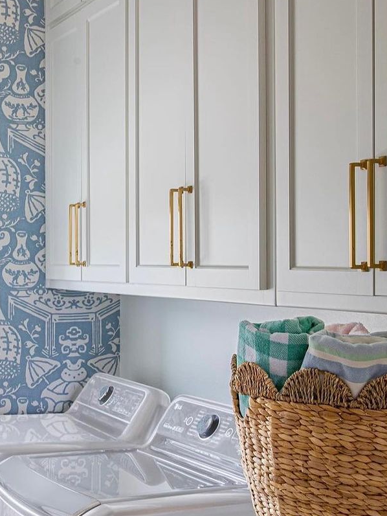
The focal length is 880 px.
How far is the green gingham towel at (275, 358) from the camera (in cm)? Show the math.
Opposite edges: (238, 330), (323, 329)
Real size ≈ 13.9 cm
Size in the image = √((323 − 238)² + (330 − 329)²) = 85 px
Depth = focal length × real size / size in the image = 880 × 13.9 / 85 = 143.9 cm
